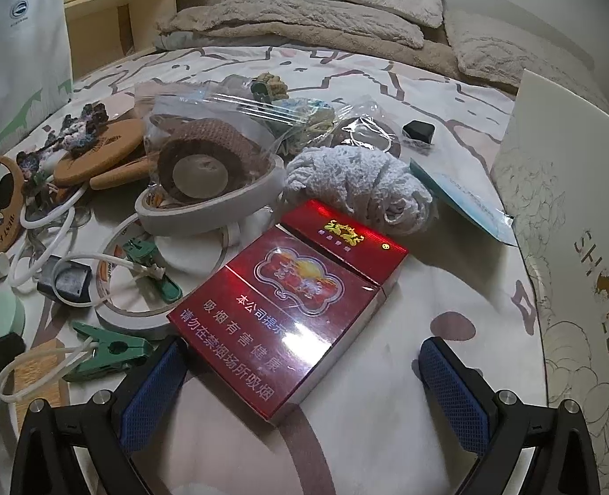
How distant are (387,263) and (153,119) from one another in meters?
0.152

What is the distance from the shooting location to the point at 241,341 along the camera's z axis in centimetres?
8.4

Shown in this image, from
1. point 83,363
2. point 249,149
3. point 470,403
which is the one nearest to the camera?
point 470,403

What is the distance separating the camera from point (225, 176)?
0.412ft

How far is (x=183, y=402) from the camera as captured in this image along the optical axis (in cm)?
8.6

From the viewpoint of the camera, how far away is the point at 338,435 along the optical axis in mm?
80

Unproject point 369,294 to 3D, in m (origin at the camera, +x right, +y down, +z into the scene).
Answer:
(0.024, 0.017, 0.097)

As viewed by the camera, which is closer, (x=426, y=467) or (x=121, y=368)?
(x=426, y=467)

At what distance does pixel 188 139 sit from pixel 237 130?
0.029m

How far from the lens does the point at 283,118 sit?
16.8 centimetres

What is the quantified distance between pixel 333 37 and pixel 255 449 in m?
0.796

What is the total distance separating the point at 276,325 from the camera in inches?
3.48

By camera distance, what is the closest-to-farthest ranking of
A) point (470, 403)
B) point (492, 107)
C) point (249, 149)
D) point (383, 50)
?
1. point (470, 403)
2. point (249, 149)
3. point (492, 107)
4. point (383, 50)

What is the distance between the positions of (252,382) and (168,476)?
56 mm

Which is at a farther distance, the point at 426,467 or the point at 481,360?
the point at 481,360

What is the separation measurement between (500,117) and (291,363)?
0.524 meters

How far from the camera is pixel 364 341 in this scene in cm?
10.6

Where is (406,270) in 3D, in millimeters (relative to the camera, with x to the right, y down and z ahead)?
(51, 11, 129)

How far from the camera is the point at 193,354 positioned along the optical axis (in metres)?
0.100

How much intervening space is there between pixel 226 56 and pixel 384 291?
2.077 feet

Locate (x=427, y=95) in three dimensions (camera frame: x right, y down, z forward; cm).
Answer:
(19.2, -24.1, 35.0)

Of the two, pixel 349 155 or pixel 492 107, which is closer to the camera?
pixel 349 155

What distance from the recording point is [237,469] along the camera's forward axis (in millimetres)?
70
